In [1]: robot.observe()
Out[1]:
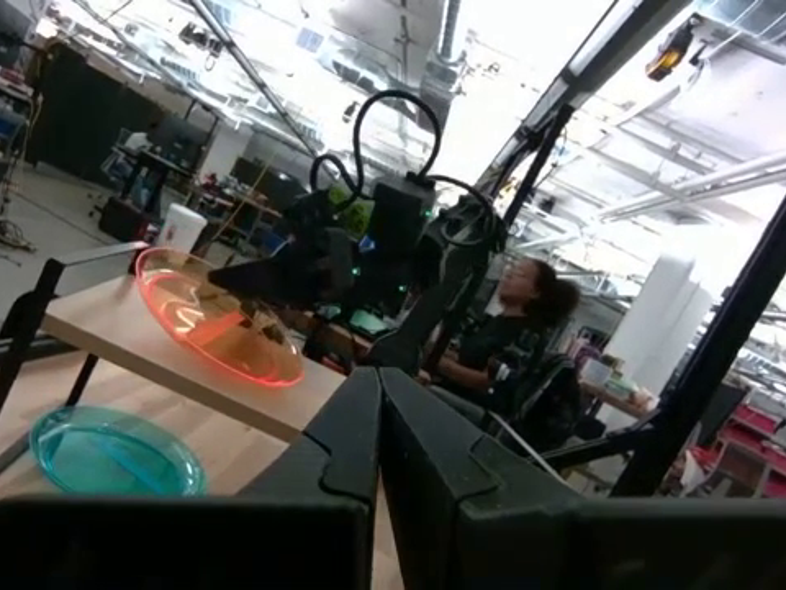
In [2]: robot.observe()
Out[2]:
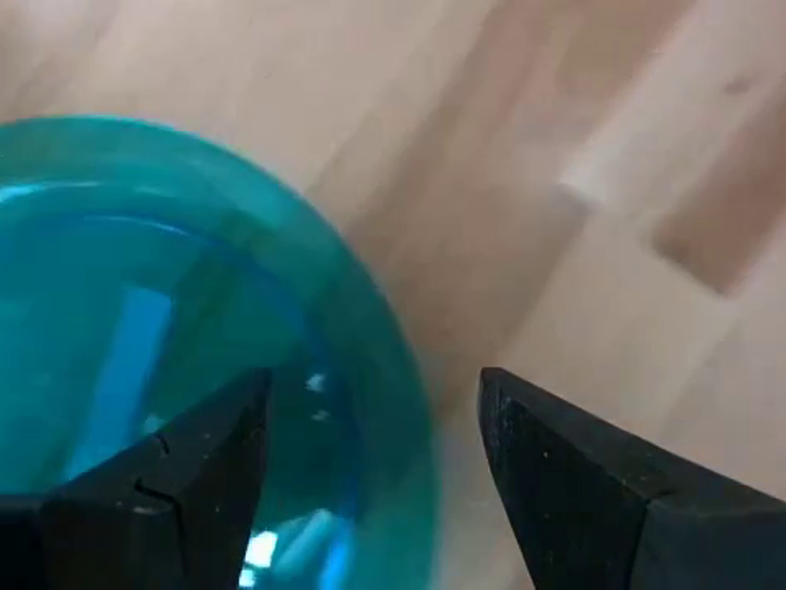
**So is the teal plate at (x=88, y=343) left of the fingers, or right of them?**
left

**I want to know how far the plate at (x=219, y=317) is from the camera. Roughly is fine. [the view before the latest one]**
479 millimetres

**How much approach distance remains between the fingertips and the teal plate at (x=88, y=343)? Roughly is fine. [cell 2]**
21 millimetres

